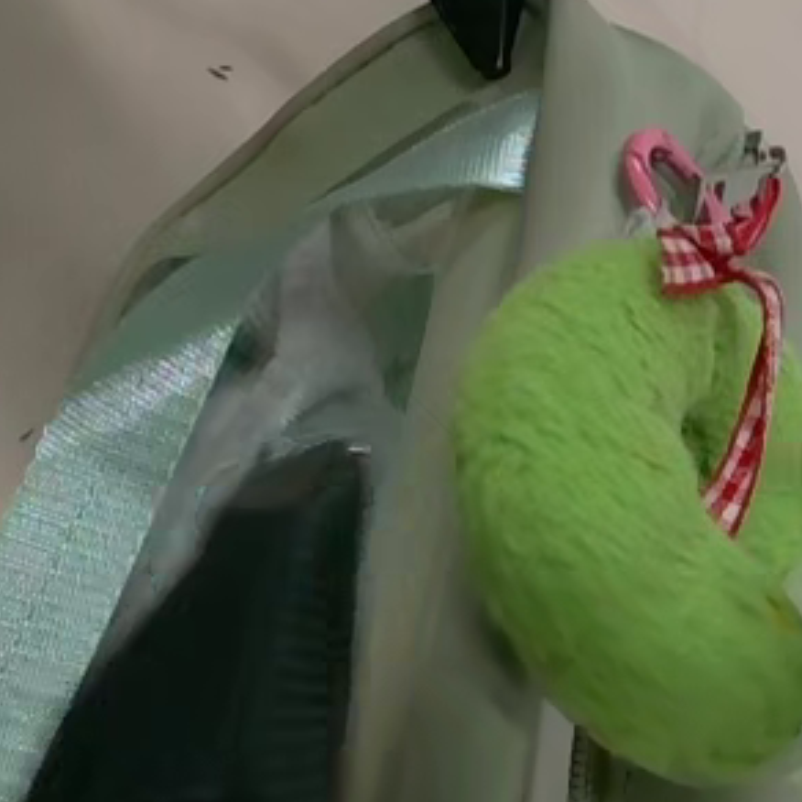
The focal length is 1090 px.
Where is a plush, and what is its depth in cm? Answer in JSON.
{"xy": [619, 523], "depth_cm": 10.0}
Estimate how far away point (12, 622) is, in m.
0.169
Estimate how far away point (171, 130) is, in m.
0.296
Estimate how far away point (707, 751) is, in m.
0.096
